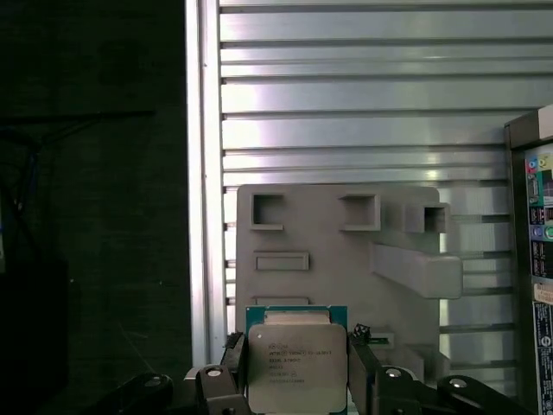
- Which sits in front relative to the camera, the pale grey plastic fixture block at (333, 238) or the surface at (55, 15)?
- The pale grey plastic fixture block at (333, 238)
- Give me the range from the camera to the cpu at (296, 367). [centimetres]
- 14.7 cm
- In this picture, how far from the camera is the surface at (514, 179) in centimetres?
- 35.9 cm
- Seen from the camera, which is farther off, the surface at (308, 34) or the surface at (114, 98)?
- The surface at (114, 98)
- Is the surface at (128, 250) nearer to the camera than the surface at (420, 175), or the other way round?
- The surface at (420, 175)
- How far is the surface at (531, 380) from me, looking through this camera in centimetres?
- 35.8 cm
